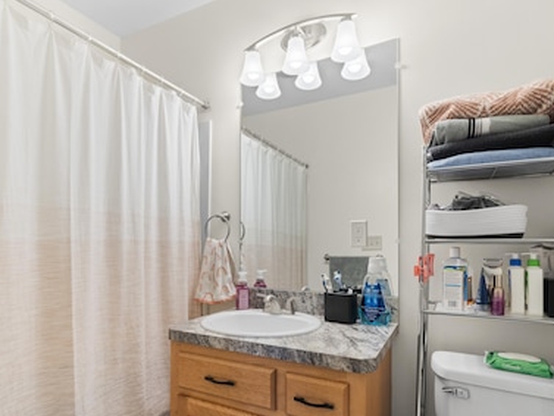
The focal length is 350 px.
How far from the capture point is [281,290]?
1689 millimetres

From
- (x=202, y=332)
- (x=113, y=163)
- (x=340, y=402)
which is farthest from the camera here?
(x=113, y=163)

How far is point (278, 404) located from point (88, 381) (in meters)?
0.74

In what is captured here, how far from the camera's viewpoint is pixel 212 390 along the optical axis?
1.19 meters

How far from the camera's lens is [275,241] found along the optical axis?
1.76 metres

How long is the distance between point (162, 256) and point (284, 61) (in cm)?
111

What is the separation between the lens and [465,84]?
1.43 meters

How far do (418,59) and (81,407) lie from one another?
1.89 meters

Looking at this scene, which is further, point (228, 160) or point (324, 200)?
point (228, 160)

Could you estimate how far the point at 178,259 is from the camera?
67.5 inches

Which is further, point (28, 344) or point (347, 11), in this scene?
point (347, 11)

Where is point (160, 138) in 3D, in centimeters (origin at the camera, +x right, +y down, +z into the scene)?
(-57, -32, 171)

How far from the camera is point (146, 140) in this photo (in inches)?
63.7

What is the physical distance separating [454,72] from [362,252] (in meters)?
0.78

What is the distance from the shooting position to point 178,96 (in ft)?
5.98

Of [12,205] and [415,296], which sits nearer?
[12,205]

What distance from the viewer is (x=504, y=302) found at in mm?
1132

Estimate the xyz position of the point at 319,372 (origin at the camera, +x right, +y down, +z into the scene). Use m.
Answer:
(0.13, 0.52, 1.06)

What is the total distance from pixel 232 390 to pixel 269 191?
0.95 meters

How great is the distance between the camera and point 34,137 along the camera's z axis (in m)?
1.19

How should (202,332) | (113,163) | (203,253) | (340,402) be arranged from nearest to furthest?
(340,402)
(202,332)
(113,163)
(203,253)

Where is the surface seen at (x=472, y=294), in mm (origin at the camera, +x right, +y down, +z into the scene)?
(703, 324, 1290)

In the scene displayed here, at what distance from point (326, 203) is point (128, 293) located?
0.95m
